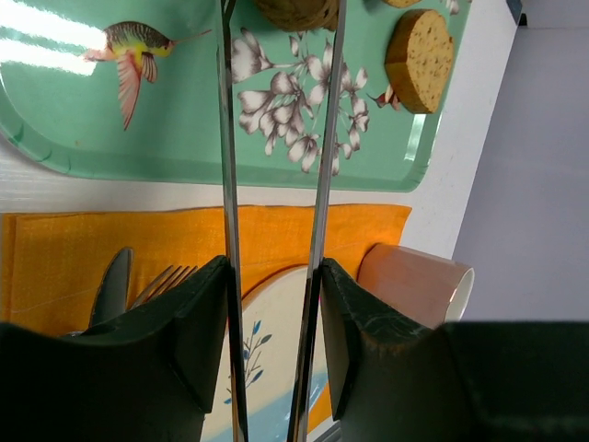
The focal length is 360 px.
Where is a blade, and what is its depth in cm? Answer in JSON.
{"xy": [109, 304], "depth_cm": 20.5}
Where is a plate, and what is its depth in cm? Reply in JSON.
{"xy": [272, 308], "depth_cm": 31.1}
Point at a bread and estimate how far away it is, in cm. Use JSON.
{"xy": [420, 52], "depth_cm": 34.2}
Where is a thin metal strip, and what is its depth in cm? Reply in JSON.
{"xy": [307, 326], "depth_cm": 13.2}
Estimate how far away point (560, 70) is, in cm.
66.0
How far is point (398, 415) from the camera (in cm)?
5.6
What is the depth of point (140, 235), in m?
0.208
